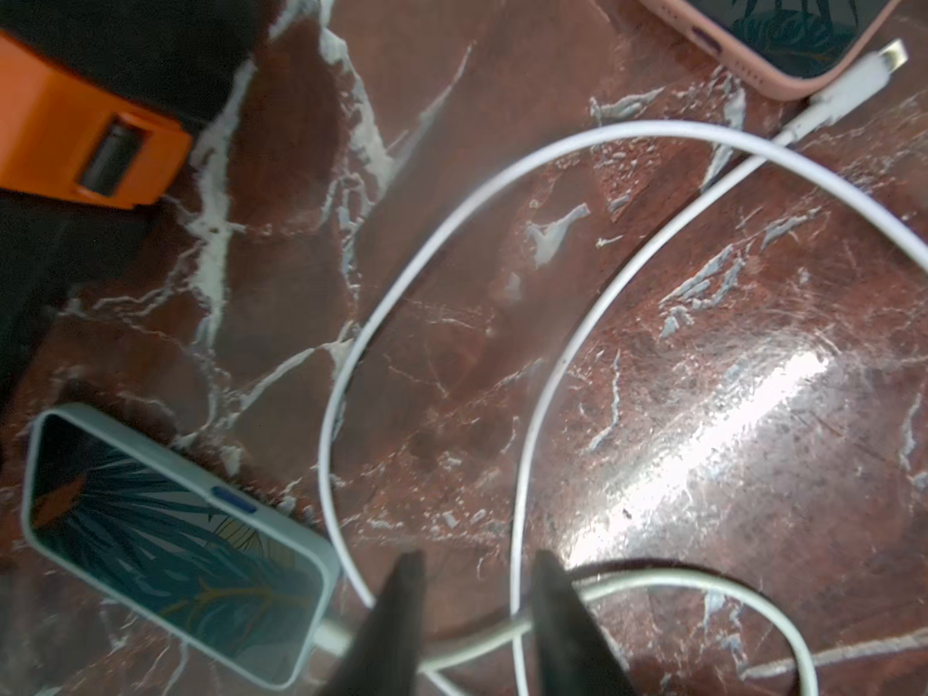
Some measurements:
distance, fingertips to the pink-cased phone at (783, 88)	15.5cm
